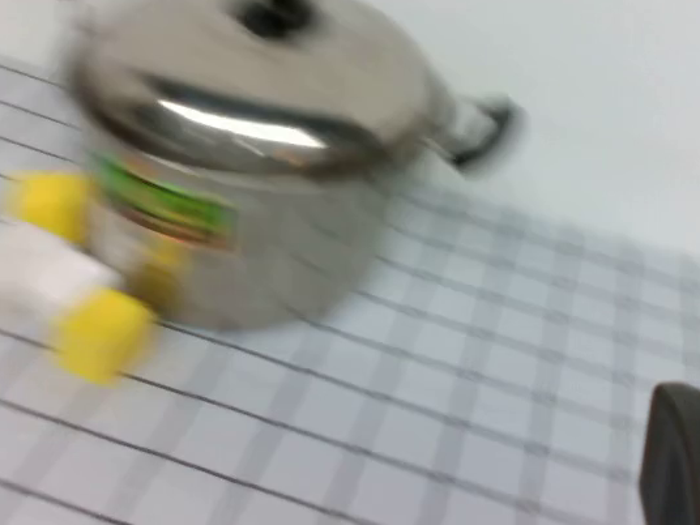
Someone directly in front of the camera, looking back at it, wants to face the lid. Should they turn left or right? right
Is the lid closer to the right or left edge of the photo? left
